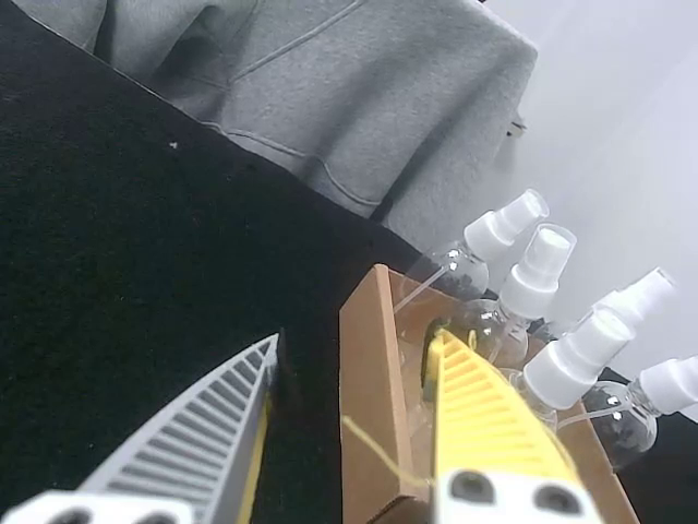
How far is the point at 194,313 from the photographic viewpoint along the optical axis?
11.38 inches

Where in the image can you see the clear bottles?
[453, 278]

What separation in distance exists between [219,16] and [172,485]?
634 millimetres

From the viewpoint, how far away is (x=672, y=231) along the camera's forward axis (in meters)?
0.85

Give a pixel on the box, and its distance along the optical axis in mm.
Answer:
(365,372), 271 mm

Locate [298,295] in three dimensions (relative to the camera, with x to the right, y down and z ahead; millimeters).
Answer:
(-29, 27, 351)

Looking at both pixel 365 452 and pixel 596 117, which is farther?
pixel 596 117

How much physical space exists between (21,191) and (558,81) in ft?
3.03

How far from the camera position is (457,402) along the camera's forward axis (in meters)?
0.11

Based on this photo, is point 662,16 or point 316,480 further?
point 662,16

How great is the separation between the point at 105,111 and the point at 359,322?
0.27 metres

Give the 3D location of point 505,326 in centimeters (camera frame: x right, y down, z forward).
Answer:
(8.3, 3.5, 24.6)

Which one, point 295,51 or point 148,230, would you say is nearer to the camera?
point 148,230

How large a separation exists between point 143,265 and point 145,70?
1.548 ft

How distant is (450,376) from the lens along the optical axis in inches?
4.67

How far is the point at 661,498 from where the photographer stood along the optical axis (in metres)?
0.40

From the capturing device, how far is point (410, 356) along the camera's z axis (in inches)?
13.35

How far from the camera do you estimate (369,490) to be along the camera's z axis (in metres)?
0.22

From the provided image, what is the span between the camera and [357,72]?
61.3cm
